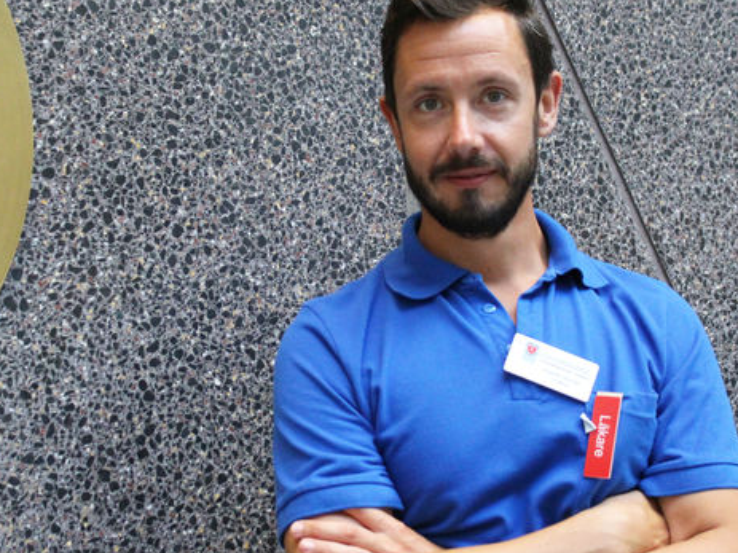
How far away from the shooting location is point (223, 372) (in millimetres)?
1383

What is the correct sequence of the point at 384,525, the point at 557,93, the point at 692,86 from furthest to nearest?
the point at 692,86 → the point at 557,93 → the point at 384,525

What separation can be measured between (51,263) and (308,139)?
0.39 metres

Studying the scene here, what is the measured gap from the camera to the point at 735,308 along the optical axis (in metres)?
1.83

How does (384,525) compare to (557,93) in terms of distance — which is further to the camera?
(557,93)

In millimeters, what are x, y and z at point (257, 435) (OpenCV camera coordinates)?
(-146, 209, 1407)

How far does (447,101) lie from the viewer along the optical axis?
45.3 inches

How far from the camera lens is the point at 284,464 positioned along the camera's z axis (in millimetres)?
1091

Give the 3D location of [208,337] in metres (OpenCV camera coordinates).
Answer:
(-0.21, 0.08, 1.37)

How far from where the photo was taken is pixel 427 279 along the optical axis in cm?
118

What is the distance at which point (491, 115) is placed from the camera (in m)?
1.15

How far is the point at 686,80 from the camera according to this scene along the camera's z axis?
1.80m

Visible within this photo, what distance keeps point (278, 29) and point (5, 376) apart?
575 millimetres

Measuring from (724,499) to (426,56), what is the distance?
55 centimetres

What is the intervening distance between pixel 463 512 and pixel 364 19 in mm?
747

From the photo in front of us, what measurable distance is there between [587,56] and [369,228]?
1.61ft

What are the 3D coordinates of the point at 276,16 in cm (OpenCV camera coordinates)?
(-12, -35, 144)

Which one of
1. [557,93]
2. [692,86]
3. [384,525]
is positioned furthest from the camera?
[692,86]

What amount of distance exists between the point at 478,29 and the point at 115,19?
469 mm

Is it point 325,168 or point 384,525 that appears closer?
point 384,525

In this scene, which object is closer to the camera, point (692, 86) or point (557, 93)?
point (557, 93)

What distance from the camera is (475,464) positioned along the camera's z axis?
1064 millimetres

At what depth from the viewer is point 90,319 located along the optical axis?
1.30 m
